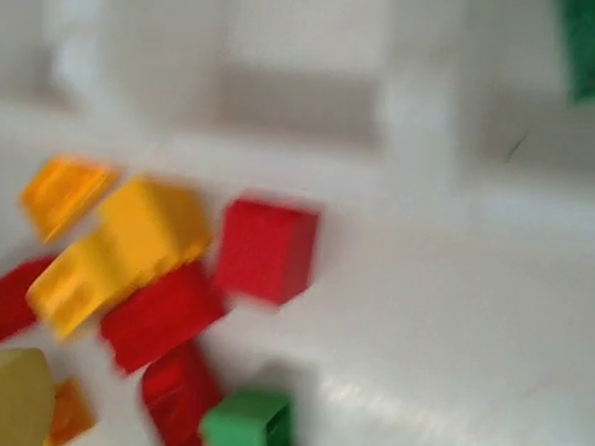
Which side of the fingers is the legos seen at column 139, row 242 on, and how far over? Tell me briefly.
It's 3.3 inches left.

Sideways adjustment for the tray seen at column 422, row 122? Tell me briefly.
Should be 1.0 inches right.

How much should the hand move up or down, in its own frame, to line up with the tray seen at column 422, row 122? Tell me briefly.
Moving 0.7 inches up aligns it.

Estimate how much forward motion is left before the fingertips come level with the legos seen at column 139, row 242. Tell me briefly.
Roughly 5.6 inches.

How far forward must the end effector still travel before its fingertips draw level with the tray seen at column 422, row 122? Tell me briefly.
Approximately 2.8 inches.

